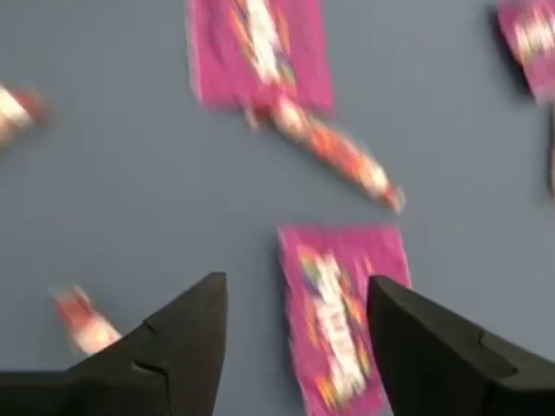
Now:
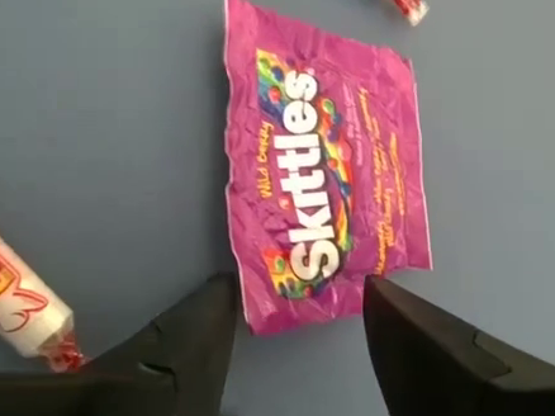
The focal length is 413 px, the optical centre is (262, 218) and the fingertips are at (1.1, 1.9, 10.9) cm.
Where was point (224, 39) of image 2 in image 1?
[283, 257]
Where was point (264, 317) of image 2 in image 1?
out of view
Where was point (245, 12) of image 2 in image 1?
[293, 237]
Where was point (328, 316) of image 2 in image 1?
out of view
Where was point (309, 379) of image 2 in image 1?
out of view
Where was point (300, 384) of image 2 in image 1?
out of view
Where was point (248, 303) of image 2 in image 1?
[312, 415]
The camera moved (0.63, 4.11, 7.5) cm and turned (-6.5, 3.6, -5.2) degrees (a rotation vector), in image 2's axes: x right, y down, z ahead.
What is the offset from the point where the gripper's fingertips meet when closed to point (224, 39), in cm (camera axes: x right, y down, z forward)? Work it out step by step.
Same point in image 1: (283, 257)
Lens distortion: small
Corrected for the turn = (283, 257) rotated by (6.5, -3.6, 5.2) degrees = (256, 211)
Disparity in y = 211 - 39 = 172 px
Pixels from centre = 211 - 218 = -7 px
Depth = (focal length · move down - pixels from centre · move ahead) / disparity = (413 · 4.11 - (-7) · 7.5) / 172 = (1697.43 - (-52.5)) / 172 = 1749.93 / 172 = 10.2 cm
Right of the camera = (x - centre x) · depth / focal length = (224 - 262) · 10.2 / 413 = -0.9 cm
Down from the camera = (y - centre y) · depth / focal length = (39 - 218) · 10.2 / 413 = -4.4 cm
Offset = (right, down, depth) - fingertips = (-0.9, -4.4, 10.2) - (1.1, 1.9, 10.9) = (-2.0, -6.3, -0.7) cm
If I closed now, would that point be between the fingertips? no
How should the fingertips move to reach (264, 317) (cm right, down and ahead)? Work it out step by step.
Same point in image 1: out of view, so can't triangulate
Estimated depth ≈ 10.2 cm
Right of the camera = (x - centre x) · depth / focal length = (264 - 262) · 10.2 / 413 = 0.0 cm
Down from the camera = (y - centre y) · depth / focal length = (317 - 218) · 10.2 / 413 = 2.4 cm
Offset = (right, down, depth) - fingertips = (0.0, 2.4, 10.2) - (1.1, 1.9, 10.9) = (-1.1, 0.5, -0.7) cm
If I closed now, would that point be between the fingertips? yes
